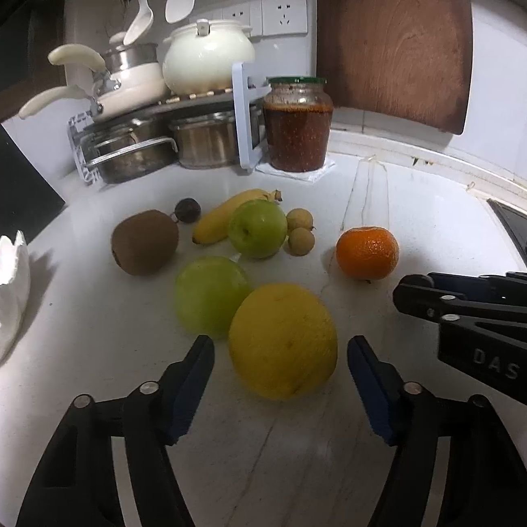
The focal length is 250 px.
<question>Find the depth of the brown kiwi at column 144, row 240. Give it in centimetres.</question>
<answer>17.5 cm</answer>
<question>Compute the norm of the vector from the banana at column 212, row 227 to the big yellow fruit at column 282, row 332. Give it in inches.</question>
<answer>5.8 in</answer>
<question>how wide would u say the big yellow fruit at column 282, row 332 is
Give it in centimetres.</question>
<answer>4.8 cm</answer>
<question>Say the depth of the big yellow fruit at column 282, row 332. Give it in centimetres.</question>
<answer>9.9 cm</answer>
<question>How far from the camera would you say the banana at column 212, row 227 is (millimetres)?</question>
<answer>215 mm</answer>
